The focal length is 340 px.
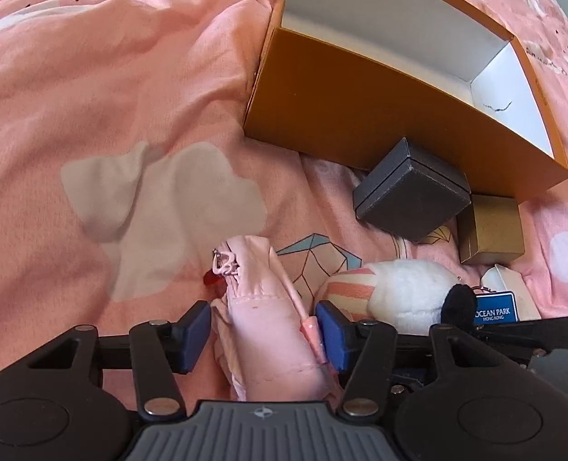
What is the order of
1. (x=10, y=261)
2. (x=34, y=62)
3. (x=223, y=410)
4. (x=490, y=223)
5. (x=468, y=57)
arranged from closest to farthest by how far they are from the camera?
(x=223, y=410) → (x=10, y=261) → (x=34, y=62) → (x=490, y=223) → (x=468, y=57)

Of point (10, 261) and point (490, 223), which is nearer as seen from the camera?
point (10, 261)

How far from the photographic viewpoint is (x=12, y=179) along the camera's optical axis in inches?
4.75

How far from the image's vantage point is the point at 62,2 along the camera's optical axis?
0.22m

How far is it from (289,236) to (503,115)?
287mm

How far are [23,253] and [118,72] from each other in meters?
0.16

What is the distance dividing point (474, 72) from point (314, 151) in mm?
276

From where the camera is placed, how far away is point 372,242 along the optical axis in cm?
27.1

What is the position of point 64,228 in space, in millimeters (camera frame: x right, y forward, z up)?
(-105, 139, 1)

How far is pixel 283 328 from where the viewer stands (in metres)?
0.14

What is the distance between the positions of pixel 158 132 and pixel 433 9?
1.050 ft

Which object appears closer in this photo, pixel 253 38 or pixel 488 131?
pixel 488 131

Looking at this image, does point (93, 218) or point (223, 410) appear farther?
point (93, 218)

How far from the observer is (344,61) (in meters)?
0.18

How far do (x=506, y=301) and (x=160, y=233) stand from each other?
25.5cm

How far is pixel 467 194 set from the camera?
0.24 meters

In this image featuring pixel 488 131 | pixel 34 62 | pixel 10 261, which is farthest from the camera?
pixel 488 131

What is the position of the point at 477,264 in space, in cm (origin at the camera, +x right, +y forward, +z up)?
(18.9, 29.1, -3.3)

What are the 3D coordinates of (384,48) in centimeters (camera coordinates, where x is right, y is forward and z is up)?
(12.1, 34.5, 21.3)

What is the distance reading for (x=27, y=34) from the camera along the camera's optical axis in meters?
0.15

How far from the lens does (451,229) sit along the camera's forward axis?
0.984 feet

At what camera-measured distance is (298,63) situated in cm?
18.5

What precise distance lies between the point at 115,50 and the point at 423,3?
31.4cm
